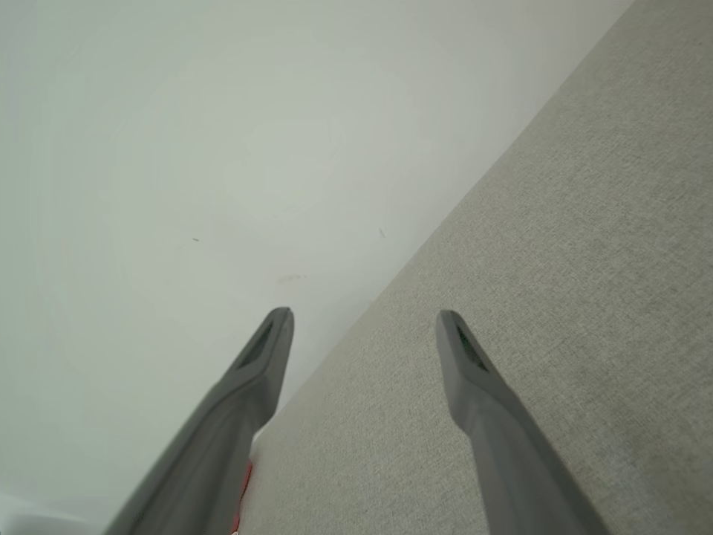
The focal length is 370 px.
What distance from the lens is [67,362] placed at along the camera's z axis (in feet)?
2.469

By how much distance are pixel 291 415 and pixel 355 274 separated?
26.4cm

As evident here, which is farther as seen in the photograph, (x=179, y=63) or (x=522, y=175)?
(x=179, y=63)

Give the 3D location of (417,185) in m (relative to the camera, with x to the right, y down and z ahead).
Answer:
(0.096, -0.128, 0.576)

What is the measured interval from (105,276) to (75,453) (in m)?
0.577

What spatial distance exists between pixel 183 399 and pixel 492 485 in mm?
872

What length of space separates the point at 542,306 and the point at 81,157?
669 millimetres

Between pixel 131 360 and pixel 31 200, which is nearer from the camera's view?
pixel 31 200

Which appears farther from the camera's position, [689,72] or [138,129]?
[138,129]

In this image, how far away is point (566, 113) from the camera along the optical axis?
311 millimetres

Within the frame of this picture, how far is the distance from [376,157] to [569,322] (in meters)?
0.428

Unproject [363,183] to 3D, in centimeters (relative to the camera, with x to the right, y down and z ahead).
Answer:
(1.1, -13.0, 57.6)

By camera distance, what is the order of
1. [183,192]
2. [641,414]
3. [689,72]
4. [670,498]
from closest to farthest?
[670,498] < [641,414] < [689,72] < [183,192]

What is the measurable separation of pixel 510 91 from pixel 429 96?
0.372 ft

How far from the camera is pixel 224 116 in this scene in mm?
542

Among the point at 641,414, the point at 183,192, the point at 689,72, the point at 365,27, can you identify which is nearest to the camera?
the point at 641,414

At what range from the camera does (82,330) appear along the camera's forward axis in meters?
0.714

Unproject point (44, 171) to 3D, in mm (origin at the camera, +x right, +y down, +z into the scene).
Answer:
(-487, -150, 580)

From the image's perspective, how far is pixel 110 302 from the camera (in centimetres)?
68.3

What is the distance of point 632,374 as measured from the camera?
14.8cm

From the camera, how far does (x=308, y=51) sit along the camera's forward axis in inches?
19.86

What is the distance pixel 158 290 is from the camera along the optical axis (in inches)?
26.41

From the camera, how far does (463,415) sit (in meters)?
0.081
